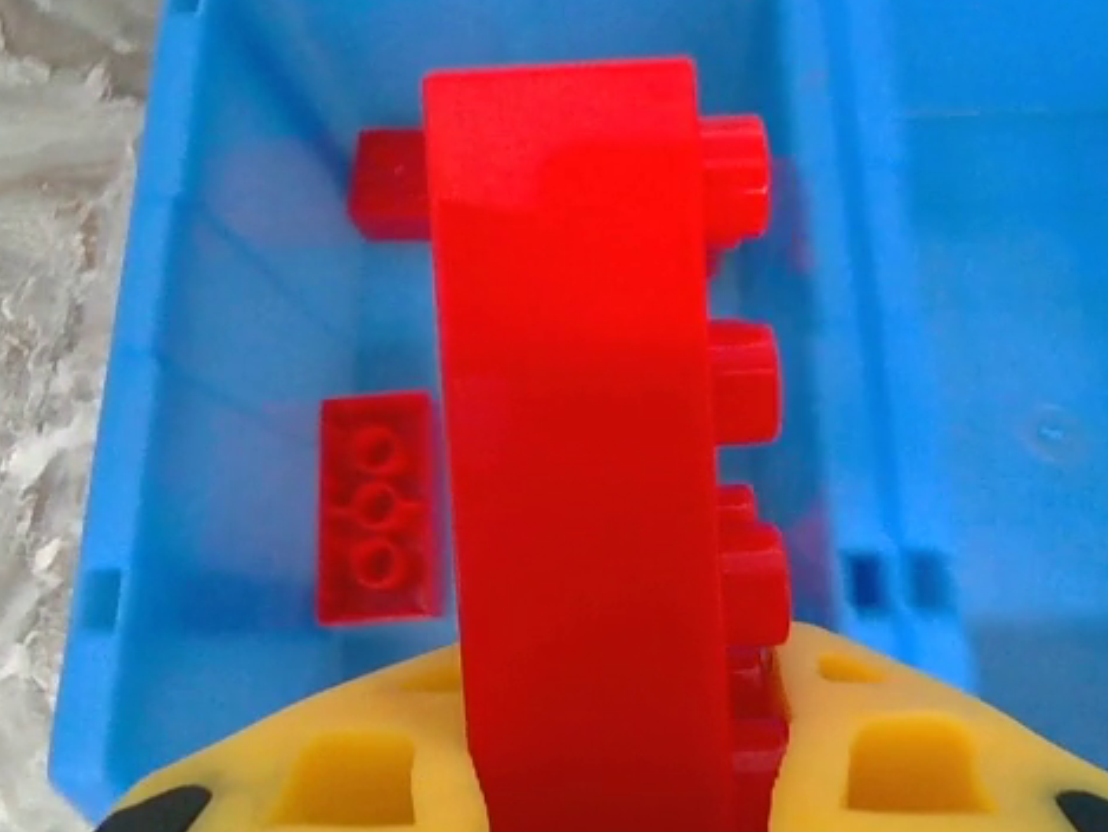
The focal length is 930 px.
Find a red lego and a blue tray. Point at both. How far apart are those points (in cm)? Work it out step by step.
Red lego: pixel (379, 573), depth ≈ 25.8 cm
Blue tray: pixel (1040, 53), depth ≈ 27.9 cm
Gap across the image ≈ 24.7 cm
Depth gap = 27.9 − 25.8 = 2.1 cm
Distance = √(gap across the image² + depth gap²) = √(24.7² + 2.1²) = 24.8 cm
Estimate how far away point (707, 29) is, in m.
0.260
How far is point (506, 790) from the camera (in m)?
0.065
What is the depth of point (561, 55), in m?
0.276
